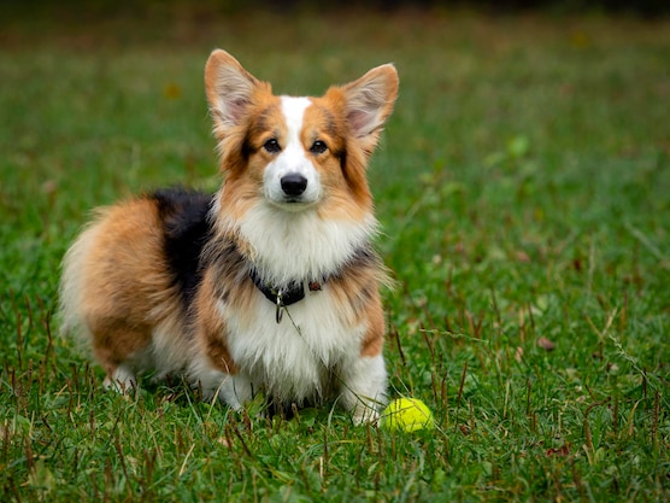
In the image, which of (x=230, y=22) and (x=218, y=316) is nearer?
(x=218, y=316)

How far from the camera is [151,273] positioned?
13.4 feet

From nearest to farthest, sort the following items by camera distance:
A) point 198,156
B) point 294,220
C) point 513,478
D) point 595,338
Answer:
point 513,478, point 294,220, point 595,338, point 198,156

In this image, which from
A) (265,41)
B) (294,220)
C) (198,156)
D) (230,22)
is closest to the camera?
(294,220)

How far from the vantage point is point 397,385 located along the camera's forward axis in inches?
155

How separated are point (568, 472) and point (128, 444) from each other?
1.65 metres

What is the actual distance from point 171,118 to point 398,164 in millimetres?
3225

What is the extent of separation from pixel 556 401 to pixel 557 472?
0.72 m

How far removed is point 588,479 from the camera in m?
2.94

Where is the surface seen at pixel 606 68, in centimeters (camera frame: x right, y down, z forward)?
(402, -271, 1226)

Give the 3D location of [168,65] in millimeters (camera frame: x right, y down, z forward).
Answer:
(-2640, -2935, 13051)

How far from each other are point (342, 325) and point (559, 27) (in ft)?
50.4

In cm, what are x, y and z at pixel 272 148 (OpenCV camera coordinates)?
(-27, -44, 355)

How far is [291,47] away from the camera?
50.6ft

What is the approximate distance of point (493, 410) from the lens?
356 cm

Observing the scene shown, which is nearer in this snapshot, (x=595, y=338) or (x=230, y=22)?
(x=595, y=338)

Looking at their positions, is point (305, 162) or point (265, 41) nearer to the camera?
point (305, 162)

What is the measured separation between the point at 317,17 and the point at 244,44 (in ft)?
13.2

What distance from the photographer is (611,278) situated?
5106 millimetres

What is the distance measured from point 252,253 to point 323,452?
90cm

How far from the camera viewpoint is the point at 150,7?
66.8 ft

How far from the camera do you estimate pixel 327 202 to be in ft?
11.7

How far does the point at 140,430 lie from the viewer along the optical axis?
3287 millimetres
